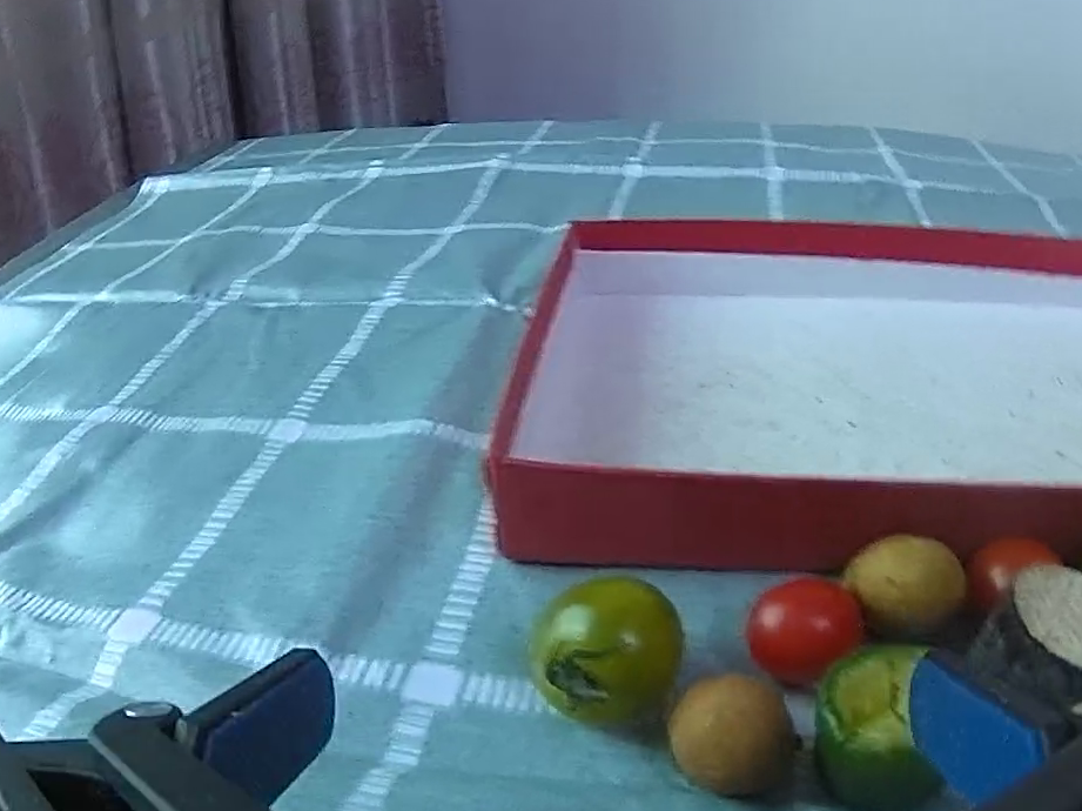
Prompt: If a robot asked for the leftmost of the green tomato at pixel (604, 647) and the red tomato at pixel (807, 621) picked the green tomato at pixel (604, 647), did it make a mistake?
A. no B. yes
Response: A

Prompt: Should someone behind the camera, looking the same way, grab the red tomato at pixel (807, 621) with their left or right hand if they want to reach across their body?
A. left B. right
Response: A

Prompt: If the camera wanted to lean toward the red tray at pixel (721, 393), which way would it lean, right or left?
A. right B. left
Response: A

Prompt: Which side of the brown round fruit at pixel (728, 726) do I nudge, right or left, so it ends up closer to the middle of the image?
A. left B. right
Response: B

